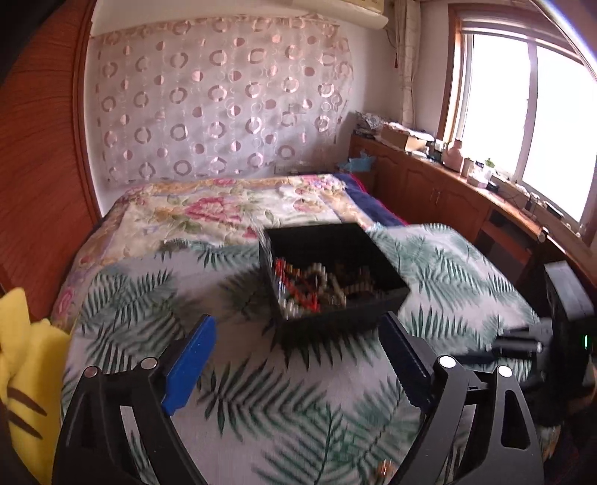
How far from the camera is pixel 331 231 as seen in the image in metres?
0.284

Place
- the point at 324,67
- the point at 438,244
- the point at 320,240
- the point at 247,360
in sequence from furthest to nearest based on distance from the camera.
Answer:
the point at 324,67 → the point at 438,244 → the point at 320,240 → the point at 247,360

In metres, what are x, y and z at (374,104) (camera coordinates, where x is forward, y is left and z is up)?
(1.862, -0.765, 1.500)

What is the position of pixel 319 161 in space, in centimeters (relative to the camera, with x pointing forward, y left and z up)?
(207.8, -20.8, 88.9)

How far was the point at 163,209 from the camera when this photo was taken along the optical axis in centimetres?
95.7

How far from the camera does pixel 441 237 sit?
400 mm

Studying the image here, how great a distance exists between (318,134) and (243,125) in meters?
0.680

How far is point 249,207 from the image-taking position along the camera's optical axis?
1.057 meters

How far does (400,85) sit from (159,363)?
2.398 metres

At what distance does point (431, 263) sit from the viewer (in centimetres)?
33.0

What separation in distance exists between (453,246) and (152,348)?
0.507m

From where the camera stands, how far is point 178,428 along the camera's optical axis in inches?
5.01

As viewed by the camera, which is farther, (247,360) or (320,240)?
(320,240)

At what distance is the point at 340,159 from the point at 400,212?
89.0 cm

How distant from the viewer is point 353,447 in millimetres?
131

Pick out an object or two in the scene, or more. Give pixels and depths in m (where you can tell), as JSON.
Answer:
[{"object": "bed", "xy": [231, 209], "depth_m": 1.023}, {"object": "circle-patterned curtain", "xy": [224, 100], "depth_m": 1.494}, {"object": "window", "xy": [530, 123]}]

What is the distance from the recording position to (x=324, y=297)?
0.241m

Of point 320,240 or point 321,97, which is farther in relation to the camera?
point 321,97
